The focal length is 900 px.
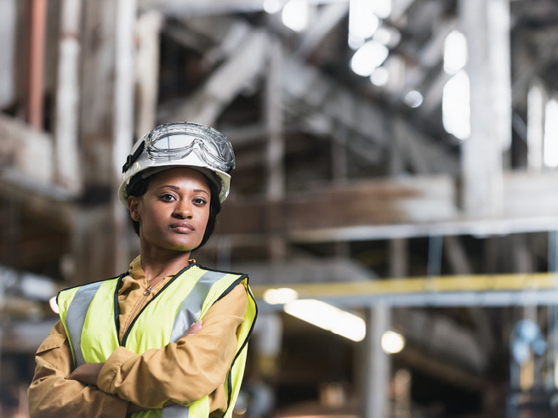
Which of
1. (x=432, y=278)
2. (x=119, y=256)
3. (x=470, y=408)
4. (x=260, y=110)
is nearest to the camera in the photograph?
(x=119, y=256)

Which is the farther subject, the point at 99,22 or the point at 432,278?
the point at 432,278

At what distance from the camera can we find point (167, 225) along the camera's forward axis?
6.93ft

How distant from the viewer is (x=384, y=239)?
1277 centimetres

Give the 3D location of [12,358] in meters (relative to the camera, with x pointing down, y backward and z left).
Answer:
(2.52, -15.22, 4.50)

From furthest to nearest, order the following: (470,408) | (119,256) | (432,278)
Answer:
1. (470,408)
2. (432,278)
3. (119,256)

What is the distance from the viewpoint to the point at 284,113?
31.9 ft

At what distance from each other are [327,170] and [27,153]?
541 centimetres

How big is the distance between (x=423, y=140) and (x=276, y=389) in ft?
23.5

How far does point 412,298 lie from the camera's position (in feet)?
26.8

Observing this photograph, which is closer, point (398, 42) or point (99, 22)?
point (99, 22)

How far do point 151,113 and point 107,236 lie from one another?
1.17 m

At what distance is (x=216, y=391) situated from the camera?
6.62 feet

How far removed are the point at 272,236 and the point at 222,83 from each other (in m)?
1.42

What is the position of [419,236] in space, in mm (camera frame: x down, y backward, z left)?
(398, -13019, -2026)

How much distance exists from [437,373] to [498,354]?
2079 millimetres

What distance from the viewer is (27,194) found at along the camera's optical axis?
25.8 ft

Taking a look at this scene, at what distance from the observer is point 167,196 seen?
2124mm

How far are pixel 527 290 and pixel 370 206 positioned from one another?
181 cm

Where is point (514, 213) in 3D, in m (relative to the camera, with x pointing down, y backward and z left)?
(0.03, -6.53, -1.70)

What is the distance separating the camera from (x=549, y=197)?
6.55 m

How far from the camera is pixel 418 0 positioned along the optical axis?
9.86 metres
